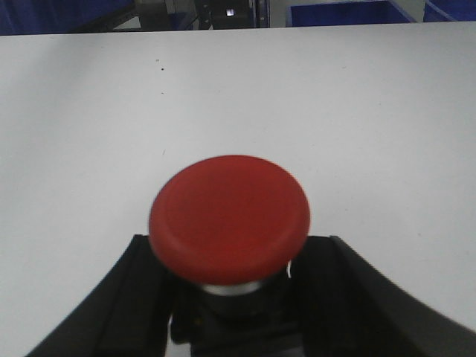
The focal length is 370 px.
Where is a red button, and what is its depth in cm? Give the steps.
Location: (228, 223)
Opposite edges: (149, 220), (309, 220)
Size in pixels = 309 - 149 = 160 px
Real size ≈ 3.8 cm
Depth = focal length * real size / size in pixels = 370 * 3.8 / 160 = 8.8 cm
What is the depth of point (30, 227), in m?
0.174
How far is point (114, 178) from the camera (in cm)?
19.2
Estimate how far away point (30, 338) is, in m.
0.133
